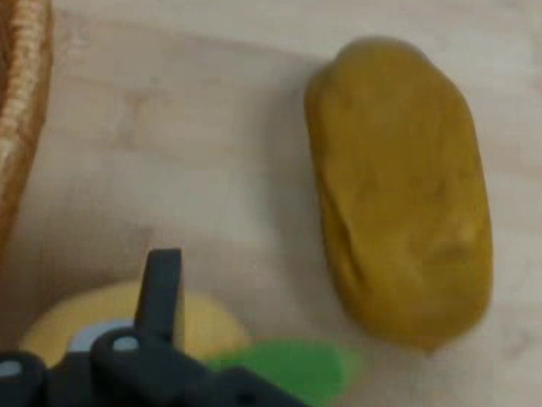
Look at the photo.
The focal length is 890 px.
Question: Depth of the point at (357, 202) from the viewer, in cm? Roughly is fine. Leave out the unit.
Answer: 25

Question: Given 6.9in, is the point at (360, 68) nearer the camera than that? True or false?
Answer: false

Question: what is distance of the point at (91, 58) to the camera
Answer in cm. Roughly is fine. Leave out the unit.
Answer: 32

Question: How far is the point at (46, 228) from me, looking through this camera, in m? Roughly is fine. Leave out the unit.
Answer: 0.30

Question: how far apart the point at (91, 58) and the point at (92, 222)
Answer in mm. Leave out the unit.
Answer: 62

